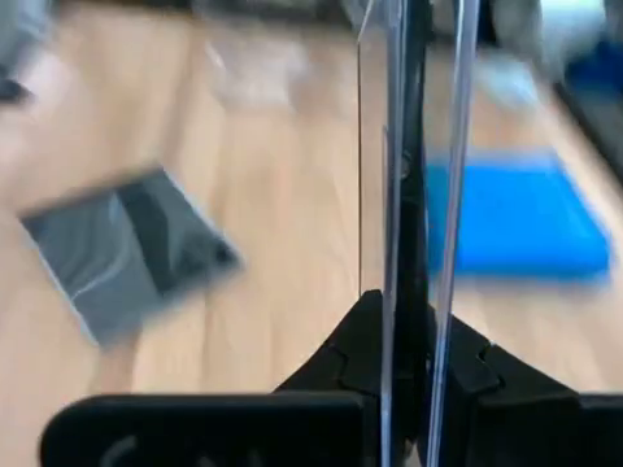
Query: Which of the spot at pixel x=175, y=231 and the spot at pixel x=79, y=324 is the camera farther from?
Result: the spot at pixel x=175, y=231
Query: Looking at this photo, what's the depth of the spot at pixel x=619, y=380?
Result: 328 millimeters
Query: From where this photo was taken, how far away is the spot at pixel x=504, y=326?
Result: 351 millimeters
